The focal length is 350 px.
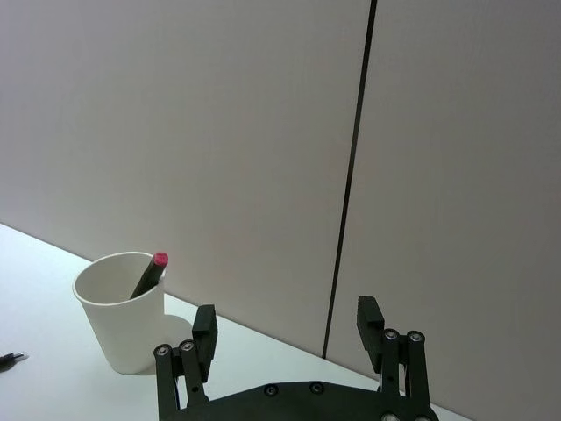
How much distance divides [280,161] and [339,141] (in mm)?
62

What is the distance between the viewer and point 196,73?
0.33 m

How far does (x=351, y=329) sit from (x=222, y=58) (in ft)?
0.99

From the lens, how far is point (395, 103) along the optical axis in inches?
10.36

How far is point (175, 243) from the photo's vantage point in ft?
1.47

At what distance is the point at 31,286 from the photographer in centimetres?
50.5

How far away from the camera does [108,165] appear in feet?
1.48

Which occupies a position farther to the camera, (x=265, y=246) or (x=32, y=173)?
(x=32, y=173)

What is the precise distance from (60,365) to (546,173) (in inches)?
19.97

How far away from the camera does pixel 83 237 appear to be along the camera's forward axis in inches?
21.49

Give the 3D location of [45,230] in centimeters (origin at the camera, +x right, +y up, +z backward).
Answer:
(-40.4, -3.4, -59.3)

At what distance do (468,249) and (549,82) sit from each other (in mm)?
130

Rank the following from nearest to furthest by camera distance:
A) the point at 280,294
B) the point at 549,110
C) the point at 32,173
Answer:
1. the point at 549,110
2. the point at 280,294
3. the point at 32,173

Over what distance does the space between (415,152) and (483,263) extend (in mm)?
108

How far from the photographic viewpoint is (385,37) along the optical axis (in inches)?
9.77

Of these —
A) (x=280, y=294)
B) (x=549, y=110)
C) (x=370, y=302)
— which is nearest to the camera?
(x=370, y=302)

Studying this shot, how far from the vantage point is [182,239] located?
0.44 metres

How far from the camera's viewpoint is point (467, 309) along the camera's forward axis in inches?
11.83

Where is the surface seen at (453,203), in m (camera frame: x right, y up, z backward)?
(0.139, 0.005, -0.272)

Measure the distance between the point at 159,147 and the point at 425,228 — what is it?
29.3 cm

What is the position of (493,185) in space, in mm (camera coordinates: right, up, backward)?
(159, 19, -254)

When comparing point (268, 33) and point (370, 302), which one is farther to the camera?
point (268, 33)

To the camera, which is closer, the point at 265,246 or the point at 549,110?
the point at 549,110
